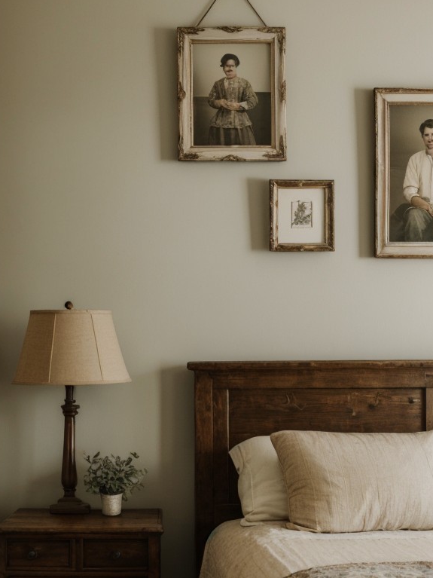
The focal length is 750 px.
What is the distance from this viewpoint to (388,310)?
2.92m

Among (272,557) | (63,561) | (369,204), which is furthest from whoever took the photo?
(369,204)

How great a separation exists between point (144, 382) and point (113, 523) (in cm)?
56

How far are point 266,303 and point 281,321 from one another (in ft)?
0.29

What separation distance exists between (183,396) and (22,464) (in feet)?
2.17

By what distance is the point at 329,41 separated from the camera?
2.92 metres

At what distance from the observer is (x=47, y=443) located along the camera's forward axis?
2872 millimetres

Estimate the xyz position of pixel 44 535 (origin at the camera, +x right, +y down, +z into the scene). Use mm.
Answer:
(-558, 801, 2465)

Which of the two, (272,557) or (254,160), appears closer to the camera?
(272,557)

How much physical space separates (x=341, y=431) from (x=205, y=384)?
21.3 inches

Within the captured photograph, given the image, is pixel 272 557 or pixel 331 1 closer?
pixel 272 557

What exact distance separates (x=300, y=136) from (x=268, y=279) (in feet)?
1.89

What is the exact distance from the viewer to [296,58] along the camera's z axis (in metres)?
2.91

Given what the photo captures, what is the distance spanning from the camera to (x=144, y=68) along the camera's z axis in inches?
114

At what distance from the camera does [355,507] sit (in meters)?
2.34

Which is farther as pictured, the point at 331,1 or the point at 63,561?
the point at 331,1

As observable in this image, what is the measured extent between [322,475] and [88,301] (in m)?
1.11

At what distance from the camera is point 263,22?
114 inches

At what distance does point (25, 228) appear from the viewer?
114 inches

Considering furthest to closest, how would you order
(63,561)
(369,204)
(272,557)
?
(369,204), (63,561), (272,557)

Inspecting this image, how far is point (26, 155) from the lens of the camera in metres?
2.89

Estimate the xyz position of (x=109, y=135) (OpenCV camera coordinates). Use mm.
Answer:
(-415, -597, 2894)

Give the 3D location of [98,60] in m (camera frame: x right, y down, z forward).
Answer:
(-0.46, -0.89, 2.90)
